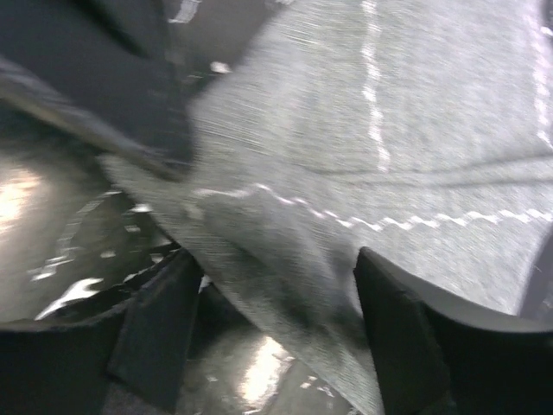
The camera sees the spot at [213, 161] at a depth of 12.1 cm.
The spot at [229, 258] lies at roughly 11.8 cm from the camera.
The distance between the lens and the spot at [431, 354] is 7.6 cm.
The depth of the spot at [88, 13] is 6.3 cm.
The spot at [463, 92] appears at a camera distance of 22.4 cm.
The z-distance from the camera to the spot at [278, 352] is 16.8 cm.
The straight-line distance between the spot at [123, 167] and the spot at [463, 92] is 21.9 cm.
